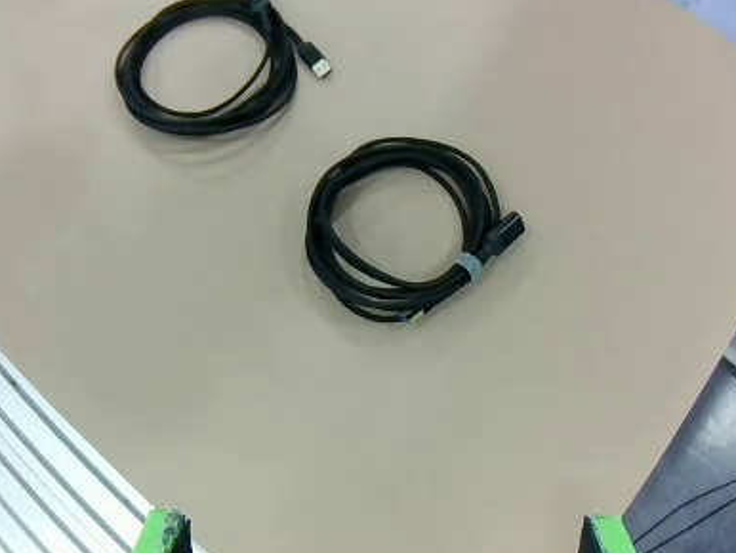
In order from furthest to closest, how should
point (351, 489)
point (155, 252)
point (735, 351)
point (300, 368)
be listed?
point (735, 351), point (155, 252), point (300, 368), point (351, 489)

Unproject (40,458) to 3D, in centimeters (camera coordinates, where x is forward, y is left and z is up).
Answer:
(57.9, 30.7, -16.6)

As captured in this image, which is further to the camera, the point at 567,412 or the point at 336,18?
the point at 336,18

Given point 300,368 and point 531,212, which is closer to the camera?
point 300,368

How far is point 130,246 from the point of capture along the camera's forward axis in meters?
0.490

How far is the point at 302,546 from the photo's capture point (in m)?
0.412

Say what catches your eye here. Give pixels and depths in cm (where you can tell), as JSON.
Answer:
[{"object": "tan counter", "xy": [552, 241], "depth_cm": 48.1}, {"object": "tied coiled cable", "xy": [408, 233]}]

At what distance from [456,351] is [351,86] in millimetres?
227

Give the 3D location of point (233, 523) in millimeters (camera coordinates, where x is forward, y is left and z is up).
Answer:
(418, 87, -158)

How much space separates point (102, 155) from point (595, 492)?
0.445m

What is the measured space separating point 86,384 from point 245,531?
0.153 metres

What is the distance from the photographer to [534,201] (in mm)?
493

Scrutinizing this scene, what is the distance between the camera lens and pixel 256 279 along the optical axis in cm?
47.7

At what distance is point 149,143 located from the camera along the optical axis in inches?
20.55

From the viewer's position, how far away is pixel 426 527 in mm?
414

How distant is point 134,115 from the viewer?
1.695 ft

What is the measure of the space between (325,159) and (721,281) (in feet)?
1.019

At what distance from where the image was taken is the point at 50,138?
0.530 meters
